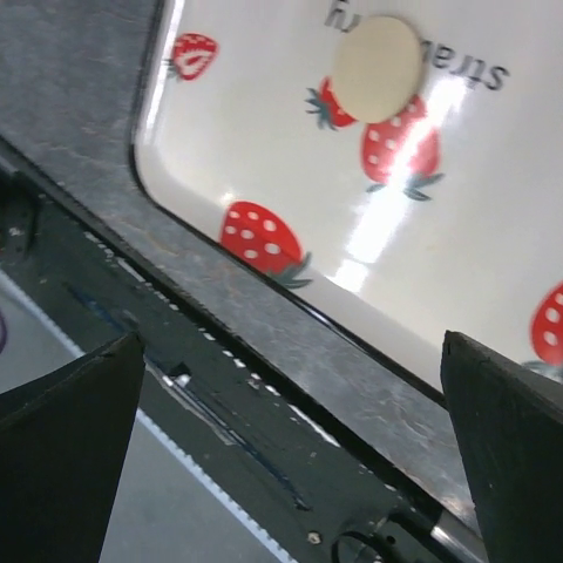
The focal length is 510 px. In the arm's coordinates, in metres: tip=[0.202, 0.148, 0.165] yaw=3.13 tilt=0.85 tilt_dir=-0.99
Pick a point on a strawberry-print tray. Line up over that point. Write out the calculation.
Strawberry-print tray: pixel (424, 219)
Spot straight below the gripper: (446, 265)
Gap right in the picture ≈ -0.014 m
Gap up in the picture ≈ 0.025 m
Picture right, in the arm's axes = (cos(yaw), sin(yaw)) = (cos(3.13), sin(3.13)) = (-1.000, 0.012)
Picture up, in the arm's axes = (-sin(yaw), cos(yaw)) = (-0.012, -1.000)
Move = gap right × picture right + gap up × picture up = -0.014 × (-1.000, 0.012) + 0.025 × (-0.012, -1.000) = (0.014, -0.025) m
New position = tip + move = (0.202, 0.148) + (0.014, -0.025) = (0.216, 0.123) m
Distance to move = √(0.014² + (-0.025)²) = 0.029 m
Lined up before moving (within 0.02 m)? 0.029 ≥ 0.02, so no
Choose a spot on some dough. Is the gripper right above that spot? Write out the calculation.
Dough: pixel (379, 67)
Spot straight below the gripper: (446, 265)
Gap right in the picture ≈ -0.041 m
Gap up in the picture ≈ 0.107 m
Picture right, in the arm's axes = (cos(yaw), sin(yaw)) = (cos(3.13), sin(3.13)) = (-1.000, 0.012)
Picture up, in the arm's axes = (-sin(yaw), cos(yaw)) = (-0.012, -1.000)
Move = gap right × picture right + gap up × picture up = -0.041 × (-1.000, 0.012) + 0.107 × (-0.012, -1.000) = (0.040, -0.107) m
New position = tip + move = (0.202, 0.148) + (0.040, -0.107) = (0.242, 0.041) m
Distance to move = √(0.040² + (-0.107)²) = 0.114 m
Lined up (within 0.02 m)? 0.114 ≥ 0.02, so no
